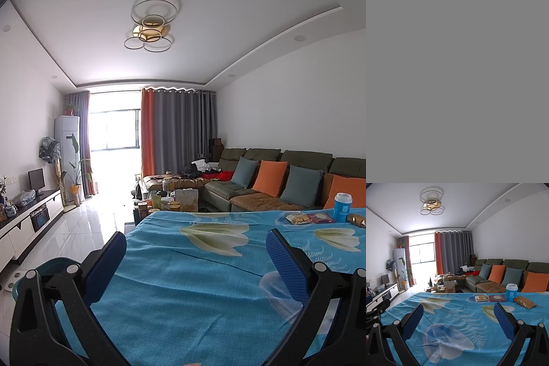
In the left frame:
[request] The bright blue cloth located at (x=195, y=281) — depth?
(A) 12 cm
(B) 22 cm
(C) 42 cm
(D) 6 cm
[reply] B
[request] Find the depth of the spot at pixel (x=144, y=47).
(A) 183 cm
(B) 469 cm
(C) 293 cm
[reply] A
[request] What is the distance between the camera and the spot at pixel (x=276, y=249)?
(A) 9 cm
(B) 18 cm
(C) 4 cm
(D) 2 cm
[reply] A
